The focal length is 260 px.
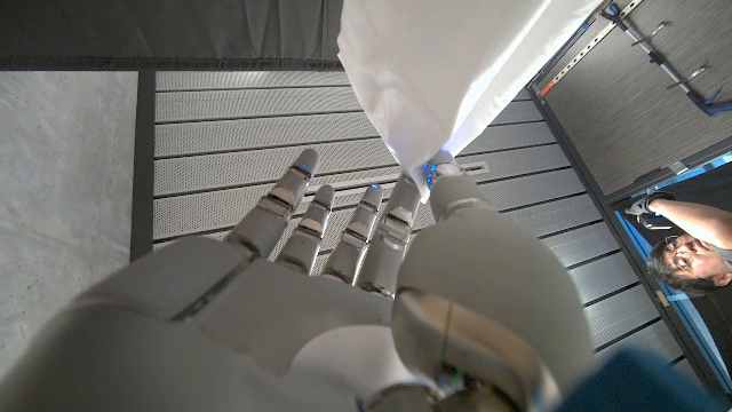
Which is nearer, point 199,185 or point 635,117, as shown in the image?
point 199,185

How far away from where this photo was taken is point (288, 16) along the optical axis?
1.809 feet

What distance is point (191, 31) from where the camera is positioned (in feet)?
1.734

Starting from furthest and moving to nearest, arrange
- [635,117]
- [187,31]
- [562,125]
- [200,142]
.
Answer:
[562,125], [635,117], [200,142], [187,31]

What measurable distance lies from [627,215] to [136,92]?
288.3cm

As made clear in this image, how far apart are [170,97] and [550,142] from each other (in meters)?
2.410

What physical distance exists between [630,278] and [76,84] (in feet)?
9.605

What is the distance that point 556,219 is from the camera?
63.39 inches

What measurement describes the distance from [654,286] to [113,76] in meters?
3.094

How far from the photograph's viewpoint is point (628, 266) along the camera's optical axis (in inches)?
63.08

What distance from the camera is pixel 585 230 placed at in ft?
5.348

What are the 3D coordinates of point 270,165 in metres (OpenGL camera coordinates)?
(-0.515, 0.238, -1.322)

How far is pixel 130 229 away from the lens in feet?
3.577

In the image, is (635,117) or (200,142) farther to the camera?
(635,117)

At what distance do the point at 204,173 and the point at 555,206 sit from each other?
203.8 centimetres

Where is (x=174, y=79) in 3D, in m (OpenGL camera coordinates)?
(-1.076, 0.688, -1.407)

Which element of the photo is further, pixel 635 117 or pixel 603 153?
pixel 603 153

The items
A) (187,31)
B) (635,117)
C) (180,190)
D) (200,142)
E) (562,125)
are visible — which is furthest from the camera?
(562,125)

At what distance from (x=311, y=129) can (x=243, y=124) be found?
14.20 inches

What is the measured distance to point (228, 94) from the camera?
1435mm

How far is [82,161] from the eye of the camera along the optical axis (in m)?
0.950

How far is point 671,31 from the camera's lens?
1.215 meters

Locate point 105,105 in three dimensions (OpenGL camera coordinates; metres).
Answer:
(-1.151, 0.439, -1.115)
